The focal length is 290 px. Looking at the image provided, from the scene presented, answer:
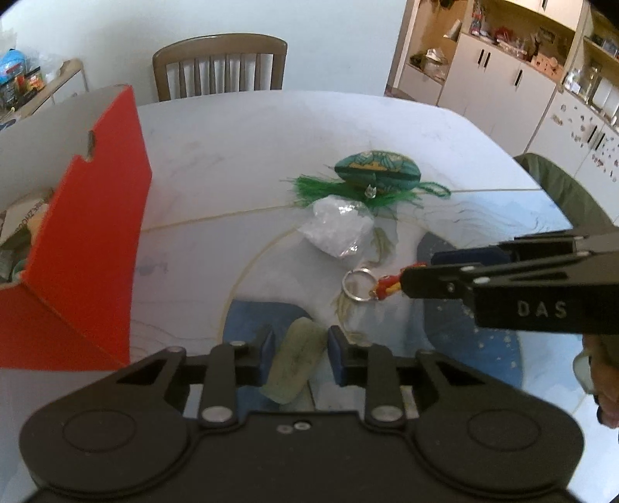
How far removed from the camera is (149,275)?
0.200 m

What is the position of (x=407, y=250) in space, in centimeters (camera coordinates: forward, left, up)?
(24.4, -9.1, 1.3)

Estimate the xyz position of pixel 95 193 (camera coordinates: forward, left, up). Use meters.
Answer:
(0.138, 0.126, 0.043)

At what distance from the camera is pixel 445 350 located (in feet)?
0.620

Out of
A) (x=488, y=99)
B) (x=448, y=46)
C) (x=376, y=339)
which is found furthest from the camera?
(x=448, y=46)

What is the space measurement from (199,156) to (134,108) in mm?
105

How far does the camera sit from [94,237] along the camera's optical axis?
134 mm

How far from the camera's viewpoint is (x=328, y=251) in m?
0.217

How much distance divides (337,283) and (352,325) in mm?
35

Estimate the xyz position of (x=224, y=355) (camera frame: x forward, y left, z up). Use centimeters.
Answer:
(9.1, 2.7, -3.0)

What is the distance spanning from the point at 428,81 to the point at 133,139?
9.200ft

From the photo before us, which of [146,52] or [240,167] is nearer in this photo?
[240,167]

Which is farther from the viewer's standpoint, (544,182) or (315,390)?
(544,182)

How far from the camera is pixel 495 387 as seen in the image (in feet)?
0.198

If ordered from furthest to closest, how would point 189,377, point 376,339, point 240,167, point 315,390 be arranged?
point 240,167 → point 376,339 → point 315,390 → point 189,377

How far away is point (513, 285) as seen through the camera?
81mm

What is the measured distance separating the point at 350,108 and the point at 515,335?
0.397 metres

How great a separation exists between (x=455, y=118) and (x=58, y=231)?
2.132 ft

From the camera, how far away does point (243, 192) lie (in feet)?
0.865

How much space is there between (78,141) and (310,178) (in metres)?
0.247

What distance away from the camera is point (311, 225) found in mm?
224

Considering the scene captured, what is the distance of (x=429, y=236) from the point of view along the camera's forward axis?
0.845 feet

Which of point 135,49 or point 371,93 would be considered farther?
point 371,93
